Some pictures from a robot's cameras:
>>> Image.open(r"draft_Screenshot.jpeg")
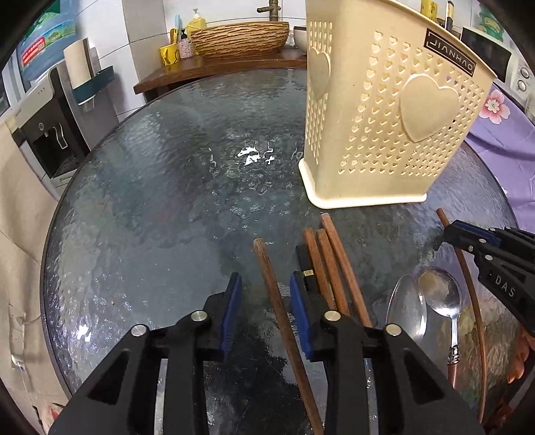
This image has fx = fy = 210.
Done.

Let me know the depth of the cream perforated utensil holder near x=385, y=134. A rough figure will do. 10cm
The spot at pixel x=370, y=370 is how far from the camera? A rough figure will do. 9cm
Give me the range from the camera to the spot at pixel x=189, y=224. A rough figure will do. 16cm
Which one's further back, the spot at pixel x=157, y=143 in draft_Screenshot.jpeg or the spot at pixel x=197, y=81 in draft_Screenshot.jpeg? the spot at pixel x=197, y=81 in draft_Screenshot.jpeg
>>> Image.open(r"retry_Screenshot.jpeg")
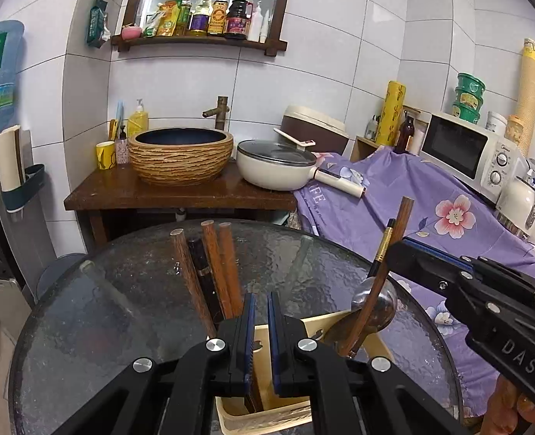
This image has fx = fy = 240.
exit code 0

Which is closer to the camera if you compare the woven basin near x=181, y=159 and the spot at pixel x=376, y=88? the woven basin near x=181, y=159
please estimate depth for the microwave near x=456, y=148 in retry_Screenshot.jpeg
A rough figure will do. 71cm
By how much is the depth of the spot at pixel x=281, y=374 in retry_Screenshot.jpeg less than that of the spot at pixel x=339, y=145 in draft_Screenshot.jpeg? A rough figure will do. 5cm
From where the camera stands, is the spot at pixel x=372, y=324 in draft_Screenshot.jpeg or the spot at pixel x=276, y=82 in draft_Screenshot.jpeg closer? the spot at pixel x=372, y=324 in draft_Screenshot.jpeg
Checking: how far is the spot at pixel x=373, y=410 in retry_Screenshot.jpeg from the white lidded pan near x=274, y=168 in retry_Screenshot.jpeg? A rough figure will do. 71cm
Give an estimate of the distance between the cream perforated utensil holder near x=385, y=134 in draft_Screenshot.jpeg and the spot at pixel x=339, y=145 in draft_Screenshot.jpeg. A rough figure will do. 3cm
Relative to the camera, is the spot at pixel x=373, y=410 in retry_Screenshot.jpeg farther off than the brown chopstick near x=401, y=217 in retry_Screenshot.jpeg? no
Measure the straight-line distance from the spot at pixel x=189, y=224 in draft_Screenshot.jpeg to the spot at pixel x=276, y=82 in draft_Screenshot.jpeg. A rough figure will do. 36cm
